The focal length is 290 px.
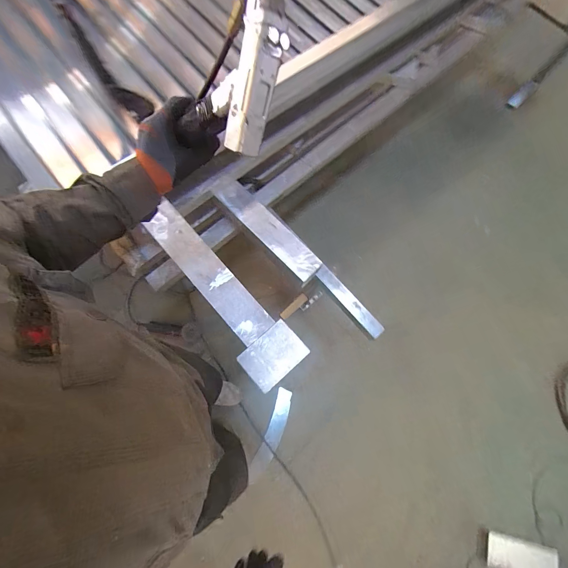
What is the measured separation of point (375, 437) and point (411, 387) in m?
0.305

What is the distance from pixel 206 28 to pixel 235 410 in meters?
1.559

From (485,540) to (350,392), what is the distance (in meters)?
0.812

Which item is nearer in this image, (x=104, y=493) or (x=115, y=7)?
(x=104, y=493)

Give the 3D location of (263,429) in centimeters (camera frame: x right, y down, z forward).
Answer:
(-9.8, 68.5, 135.7)

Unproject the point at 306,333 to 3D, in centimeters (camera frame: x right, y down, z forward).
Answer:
(11.2, 24.7, 144.4)

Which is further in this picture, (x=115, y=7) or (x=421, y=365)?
(x=421, y=365)

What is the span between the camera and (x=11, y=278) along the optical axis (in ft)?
0.762

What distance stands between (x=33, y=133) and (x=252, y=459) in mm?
1460

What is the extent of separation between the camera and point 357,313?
108.6 centimetres

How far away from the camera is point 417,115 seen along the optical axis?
1.664m

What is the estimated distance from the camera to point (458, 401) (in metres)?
1.437

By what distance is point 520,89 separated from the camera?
1.792 meters

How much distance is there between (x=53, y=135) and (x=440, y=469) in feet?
6.580

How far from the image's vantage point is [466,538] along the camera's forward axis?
1.251 meters

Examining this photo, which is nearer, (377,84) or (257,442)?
(377,84)

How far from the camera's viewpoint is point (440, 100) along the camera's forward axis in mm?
1647

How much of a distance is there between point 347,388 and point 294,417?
288 mm

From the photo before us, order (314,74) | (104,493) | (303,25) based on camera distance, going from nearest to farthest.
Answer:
(104,493) → (314,74) → (303,25)

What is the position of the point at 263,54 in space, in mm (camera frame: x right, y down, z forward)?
(-21, -235, 295)

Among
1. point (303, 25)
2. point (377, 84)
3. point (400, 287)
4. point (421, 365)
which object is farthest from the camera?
point (400, 287)

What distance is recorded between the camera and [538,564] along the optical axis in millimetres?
1176

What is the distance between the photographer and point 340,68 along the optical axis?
98.8 centimetres
